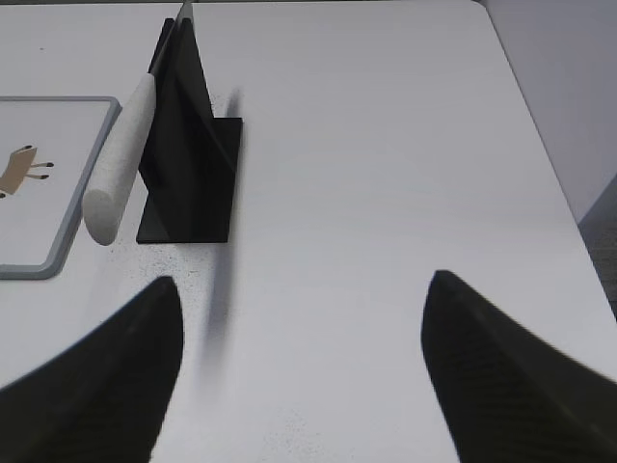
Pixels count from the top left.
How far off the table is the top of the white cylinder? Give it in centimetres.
14.5
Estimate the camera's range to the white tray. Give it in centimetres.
46.5
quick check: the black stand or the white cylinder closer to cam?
white cylinder
